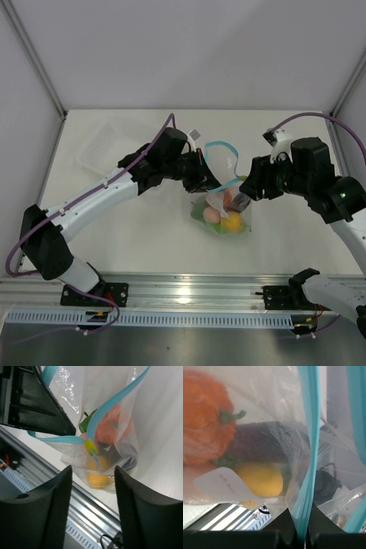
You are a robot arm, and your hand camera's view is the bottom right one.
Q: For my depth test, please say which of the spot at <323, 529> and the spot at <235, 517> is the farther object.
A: the spot at <235, 517>
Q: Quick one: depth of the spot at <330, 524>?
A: 83 mm
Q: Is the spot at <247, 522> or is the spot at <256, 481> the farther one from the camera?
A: the spot at <247, 522>
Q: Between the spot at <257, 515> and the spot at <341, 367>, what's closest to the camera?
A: the spot at <257, 515>
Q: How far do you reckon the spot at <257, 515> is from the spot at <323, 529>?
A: 443 mm
